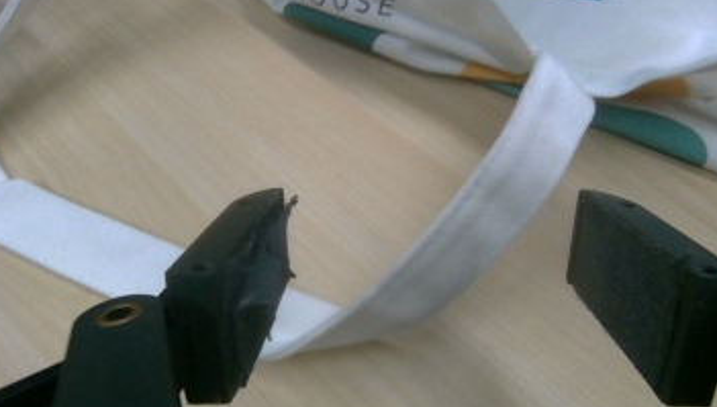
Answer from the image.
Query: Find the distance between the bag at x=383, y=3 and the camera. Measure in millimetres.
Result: Somewhere near 186 mm.
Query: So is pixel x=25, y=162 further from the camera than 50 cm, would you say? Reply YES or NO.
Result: NO
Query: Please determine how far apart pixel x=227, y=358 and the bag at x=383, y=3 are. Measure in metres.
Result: Approximately 0.163 m.
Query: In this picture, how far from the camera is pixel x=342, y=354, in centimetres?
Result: Depth: 14.3 cm.
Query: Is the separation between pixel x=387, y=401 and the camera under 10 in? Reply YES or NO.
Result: YES
